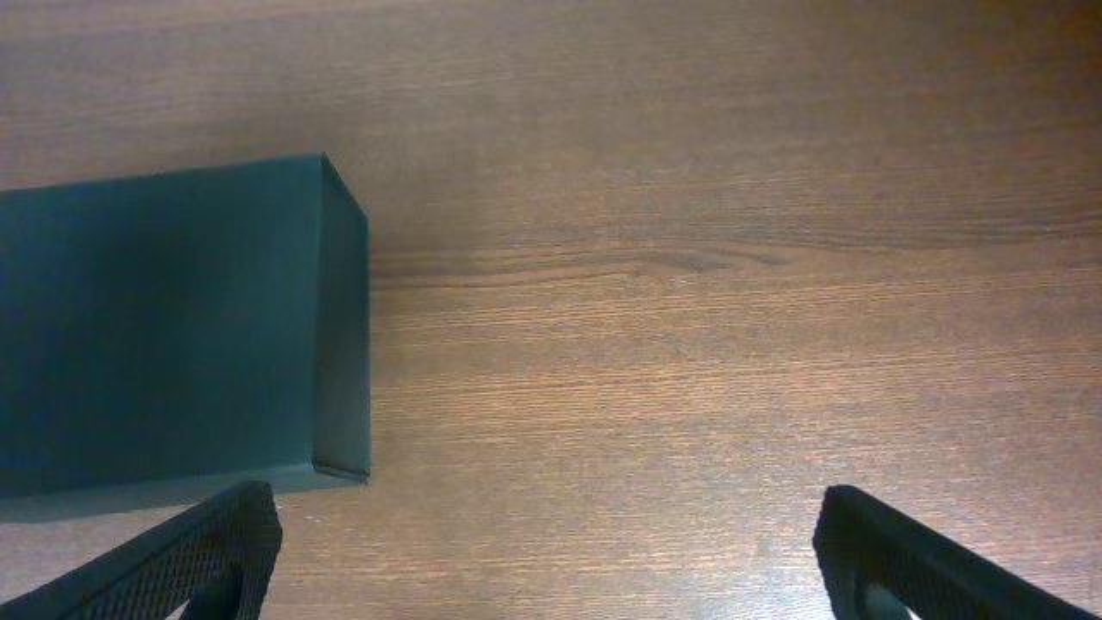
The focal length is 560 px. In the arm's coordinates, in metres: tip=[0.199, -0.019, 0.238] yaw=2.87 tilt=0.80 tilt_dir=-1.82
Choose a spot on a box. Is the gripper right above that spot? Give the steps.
Box: at (185, 274)
Spot straight below the gripper: (560, 521)
Gap right in the picture ≈ -0.202 m
Gap up in the picture ≈ 0.123 m
Picture right, in the arm's axes = (cos(yaw), sin(yaw)) = (cos(2.87), sin(2.87)) = (-0.963, 0.268)
Picture up, in the arm's axes = (-sin(yaw), cos(yaw)) = (-0.268, -0.963)
Move = gap right × picture right + gap up × picture up = -0.202 × (-0.963, 0.268) + 0.123 × (-0.268, -0.963) = (0.162, -0.173) m
Target = tip + move = (0.199, -0.019) + (0.162, -0.173) = (0.361, -0.192) m
Length of the move = √(0.162² + (-0.173)²) = 0.237 m
Lined up (within 0.02 m)? 0.237 ≥ 0.02, so no
